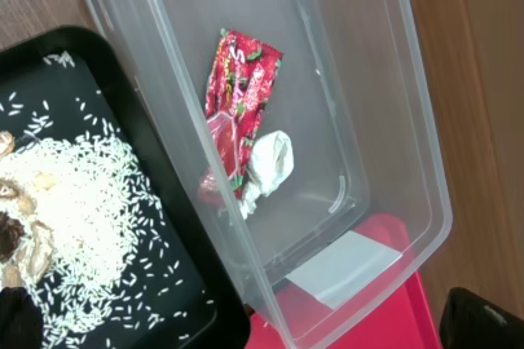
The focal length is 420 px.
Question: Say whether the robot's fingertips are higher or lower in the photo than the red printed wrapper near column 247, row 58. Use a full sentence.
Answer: The robot's fingertips are lower in the photo.

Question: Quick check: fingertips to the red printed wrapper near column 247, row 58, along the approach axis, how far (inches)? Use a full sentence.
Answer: Ignoring sideways offset, the red printed wrapper near column 247, row 58 is ahead of the fingertips along the approach axis by 10 in.

